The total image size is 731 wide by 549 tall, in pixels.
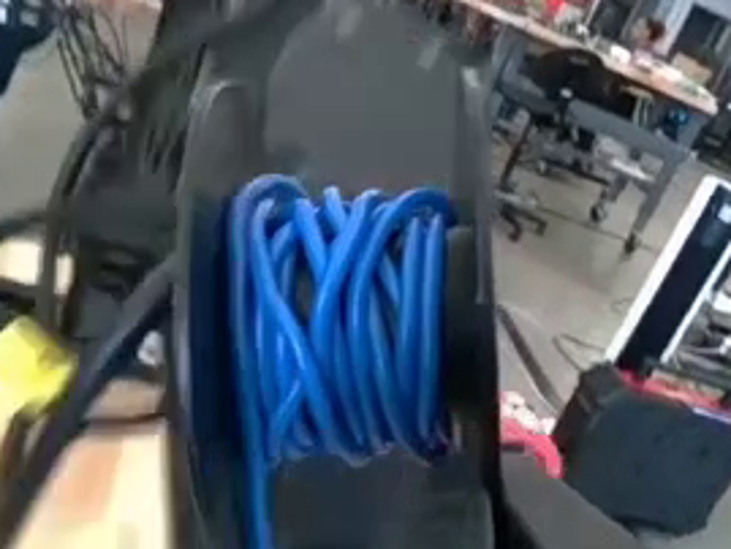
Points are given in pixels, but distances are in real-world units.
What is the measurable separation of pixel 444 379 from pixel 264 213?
0.032 meters

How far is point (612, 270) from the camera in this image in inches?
189.24

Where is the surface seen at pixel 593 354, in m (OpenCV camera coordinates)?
(0.947, 0.335, 3.570)

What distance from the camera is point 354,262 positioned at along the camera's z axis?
0.113 m

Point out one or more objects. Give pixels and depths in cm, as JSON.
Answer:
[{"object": "hank", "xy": [338, 316], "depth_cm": 11.4}]

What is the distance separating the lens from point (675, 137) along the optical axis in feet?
15.760

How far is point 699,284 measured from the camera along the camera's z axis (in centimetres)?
255.0

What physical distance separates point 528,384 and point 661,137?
2290mm

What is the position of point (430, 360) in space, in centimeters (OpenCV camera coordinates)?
(0.9, 1.1, 11.2)

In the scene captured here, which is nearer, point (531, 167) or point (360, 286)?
point (360, 286)

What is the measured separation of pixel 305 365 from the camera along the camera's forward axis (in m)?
0.113

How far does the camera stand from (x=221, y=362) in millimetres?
115

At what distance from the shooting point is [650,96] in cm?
472.3

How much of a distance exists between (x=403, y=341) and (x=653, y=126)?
499.0 centimetres

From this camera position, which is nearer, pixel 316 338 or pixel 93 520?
pixel 316 338

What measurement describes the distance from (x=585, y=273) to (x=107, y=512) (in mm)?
4263

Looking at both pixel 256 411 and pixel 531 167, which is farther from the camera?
pixel 531 167

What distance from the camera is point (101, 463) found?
1.878 feet
